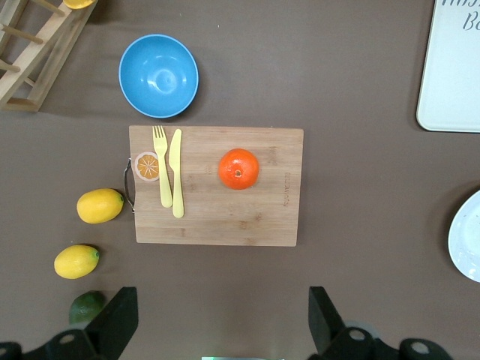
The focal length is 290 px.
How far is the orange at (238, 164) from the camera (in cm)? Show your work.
Real span ≈ 7.2 cm
Opposite edges: (238, 148), (238, 189)
Apparent span = 189 − 148 = 41 px
Depth = focal length × real span ÷ apparent span = 290 × 7.2 ÷ 41 = 50.9 cm
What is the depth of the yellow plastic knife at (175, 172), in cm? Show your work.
Real span ≈ 16.6 cm
Opposite edges: (174, 133), (177, 217)
Apparent span = √((177 − 174)² + (217 − 133)²) = 84 px
Depth = focal length × real span ÷ apparent span = 290 × 16.6 ÷ 84 = 57.3 cm
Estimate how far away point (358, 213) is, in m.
0.593
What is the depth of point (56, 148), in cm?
56.4
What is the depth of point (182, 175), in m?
0.566
